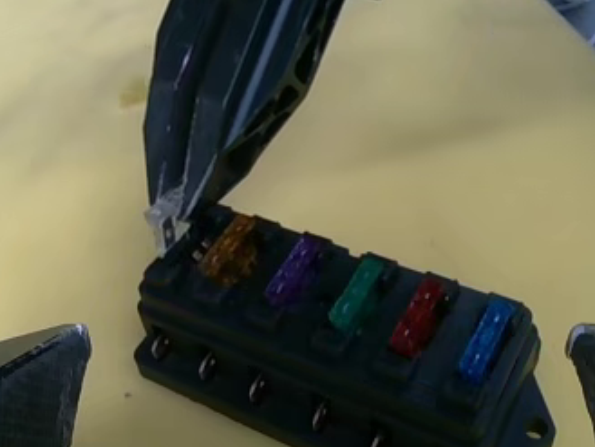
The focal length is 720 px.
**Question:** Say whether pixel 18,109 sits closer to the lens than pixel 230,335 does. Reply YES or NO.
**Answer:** NO

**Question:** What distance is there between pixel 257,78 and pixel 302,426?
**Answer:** 3.2 inches

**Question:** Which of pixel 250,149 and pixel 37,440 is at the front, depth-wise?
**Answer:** pixel 37,440

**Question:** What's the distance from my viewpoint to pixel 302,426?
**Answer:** 6.6 inches

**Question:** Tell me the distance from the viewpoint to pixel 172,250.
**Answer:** 7.0 inches

